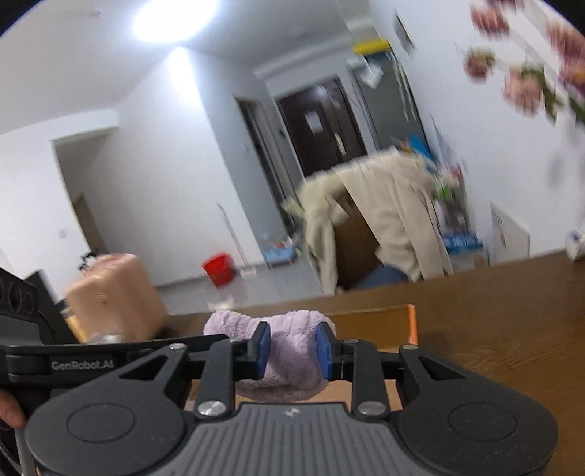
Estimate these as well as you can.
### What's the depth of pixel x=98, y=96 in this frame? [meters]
2.074 m

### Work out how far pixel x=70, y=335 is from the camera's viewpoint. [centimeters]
45.6 cm

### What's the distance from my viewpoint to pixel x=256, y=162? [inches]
127.3 in

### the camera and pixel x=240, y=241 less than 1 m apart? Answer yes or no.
no

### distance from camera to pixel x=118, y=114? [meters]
2.571 m

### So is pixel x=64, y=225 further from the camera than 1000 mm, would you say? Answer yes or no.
yes

